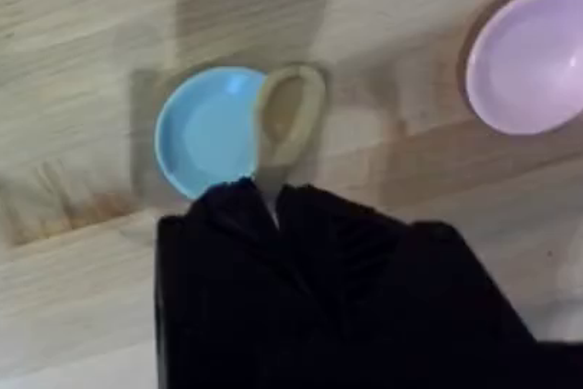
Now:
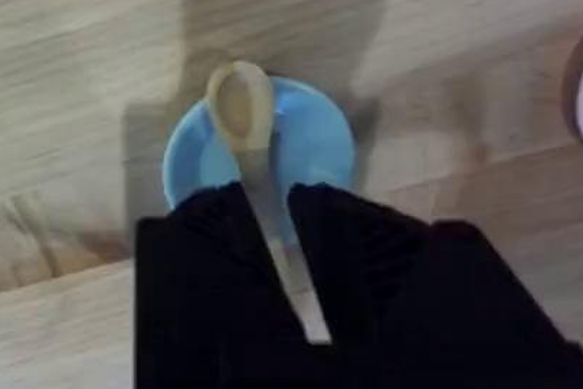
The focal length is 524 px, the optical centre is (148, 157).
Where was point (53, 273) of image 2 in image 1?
[72, 226]
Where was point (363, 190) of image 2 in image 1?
[313, 159]
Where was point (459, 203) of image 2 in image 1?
[389, 167]
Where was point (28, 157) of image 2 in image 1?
[54, 132]
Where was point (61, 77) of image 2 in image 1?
[79, 70]
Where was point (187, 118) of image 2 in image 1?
[171, 100]
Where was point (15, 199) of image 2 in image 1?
[43, 165]
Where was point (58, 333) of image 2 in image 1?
[76, 277]
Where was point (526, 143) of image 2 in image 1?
[435, 118]
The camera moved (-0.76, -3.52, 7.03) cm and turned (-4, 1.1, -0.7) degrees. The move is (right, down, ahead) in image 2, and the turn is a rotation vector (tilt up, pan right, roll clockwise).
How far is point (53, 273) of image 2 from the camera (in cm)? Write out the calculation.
Match in image 1: (72, 226)
Lens distortion: small
Without the rotation = (72, 226) rotated by (4, -1.1, 0.7) degrees = (62, 188)
Parallax in y = 188 - 273 = -85 px
Pixels from centre = 188 - 157 = 31 px
Depth = (focal length * move down - pixels from centre * move ahead) / parallax = (524 * (-3.52) - 31 * 7.03) / (-85) = (-1844.48 - 217.93) / (-85) = -2062.41 / (-85) = 24.3 cm
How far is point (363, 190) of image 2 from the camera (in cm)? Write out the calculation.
Match in image 1: (313, 159)
Lens distortion: small
Without the rotation = (313, 159) rotated by (4, -1.1, 0.7) degrees = (303, 124)
Parallax in y = 124 - 190 = -66 px
Pixels from centre = 124 - 157 = -33 px
Depth = (focal length * move down - pixels from centre * move ahead) / parallax = (524 * (-3.52) - (-33) * 7.03) / (-66) = (-1844.48 - (-231.99)) / (-66) = -1612.49 / (-66) = 24.4 cm
